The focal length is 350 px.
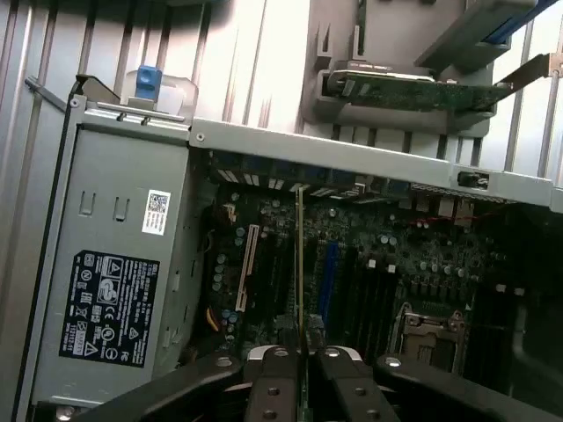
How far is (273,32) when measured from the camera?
14.65 inches

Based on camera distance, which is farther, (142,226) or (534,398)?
(534,398)

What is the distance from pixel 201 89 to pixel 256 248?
0.18 meters

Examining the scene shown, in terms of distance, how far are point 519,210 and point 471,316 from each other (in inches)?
4.71

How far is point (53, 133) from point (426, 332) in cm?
44.1

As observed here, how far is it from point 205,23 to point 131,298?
305 millimetres

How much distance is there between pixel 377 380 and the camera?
9.7 centimetres

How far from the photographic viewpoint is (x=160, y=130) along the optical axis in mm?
203

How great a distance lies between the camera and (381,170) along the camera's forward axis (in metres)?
0.21

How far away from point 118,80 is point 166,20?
8.3 centimetres

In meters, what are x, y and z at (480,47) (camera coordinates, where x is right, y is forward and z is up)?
(0.199, 0.340, 0.167)

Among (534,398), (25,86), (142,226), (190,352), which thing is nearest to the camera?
(142,226)

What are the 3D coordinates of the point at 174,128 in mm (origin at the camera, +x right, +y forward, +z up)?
(-62, 204, 51)

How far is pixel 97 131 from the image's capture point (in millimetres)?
203

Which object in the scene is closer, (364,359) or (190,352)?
(190,352)

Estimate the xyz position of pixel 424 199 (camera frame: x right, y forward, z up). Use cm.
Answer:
(14.5, 34.8, 1.6)

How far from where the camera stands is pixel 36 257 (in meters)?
0.35

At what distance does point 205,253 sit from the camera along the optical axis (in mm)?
339

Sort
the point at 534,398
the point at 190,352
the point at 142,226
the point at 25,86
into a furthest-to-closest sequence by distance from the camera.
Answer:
the point at 25,86, the point at 534,398, the point at 190,352, the point at 142,226

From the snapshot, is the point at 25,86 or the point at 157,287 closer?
the point at 157,287

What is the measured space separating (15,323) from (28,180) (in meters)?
0.15

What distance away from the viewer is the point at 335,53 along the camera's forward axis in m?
0.37

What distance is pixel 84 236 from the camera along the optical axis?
0.667ft
